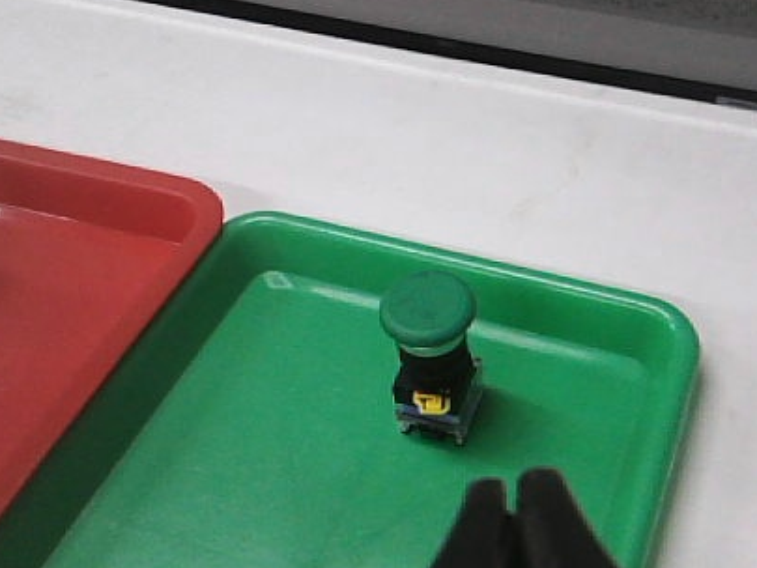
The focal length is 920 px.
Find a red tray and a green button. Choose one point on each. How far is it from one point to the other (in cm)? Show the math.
Red tray: pixel (77, 241), depth: about 49.8 cm
Green button: pixel (427, 311), depth: about 35.9 cm
Offset across the image: about 20.2 cm
Depth offset = 49.8 - 35.9 = 13.9 cm
Distance = sqrt(offset across the image^2 + depth offset^2) = sqrt(20.2^2 + 13.9^2) = 24.5 cm
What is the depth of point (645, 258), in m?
0.483
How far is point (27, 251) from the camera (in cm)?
49.4
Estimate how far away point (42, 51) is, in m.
0.622
